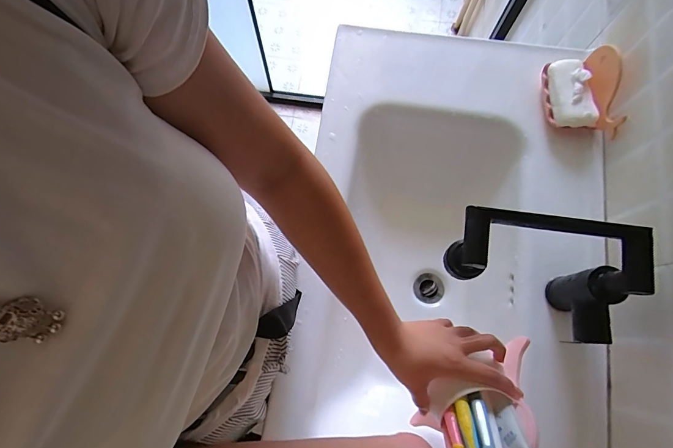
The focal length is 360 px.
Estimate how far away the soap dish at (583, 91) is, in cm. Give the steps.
Edge pixels: (611, 45), (611, 137)
Actual size ~ 14.8 cm
Size in the image = 137 - 45 = 92 px
Depth = focal length * actual size / size in the image = 360 * 14.8 / 92 = 57.9 cm
